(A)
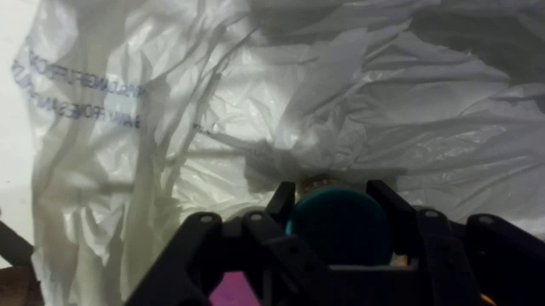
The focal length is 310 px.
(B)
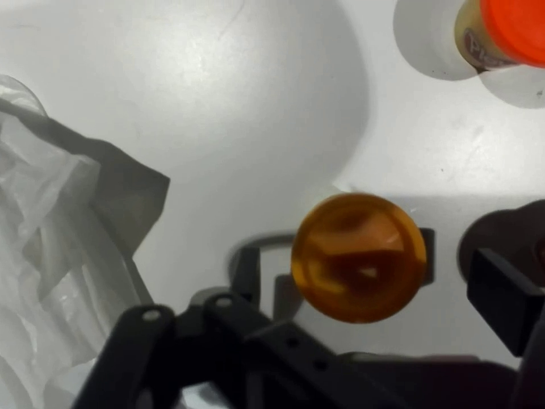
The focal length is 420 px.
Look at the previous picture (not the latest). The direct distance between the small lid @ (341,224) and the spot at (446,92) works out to 3.7 in.
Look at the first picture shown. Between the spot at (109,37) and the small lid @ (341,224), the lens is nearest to the spot at (109,37).
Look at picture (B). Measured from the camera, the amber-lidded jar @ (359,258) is 6.4 in away.
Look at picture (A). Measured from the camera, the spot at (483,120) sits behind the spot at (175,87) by 1.2 in.
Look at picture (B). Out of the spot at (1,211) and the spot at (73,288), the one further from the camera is the spot at (73,288).
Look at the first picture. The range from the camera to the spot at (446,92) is 6.6 in.
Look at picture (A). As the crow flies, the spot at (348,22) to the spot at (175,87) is 3.5 in.
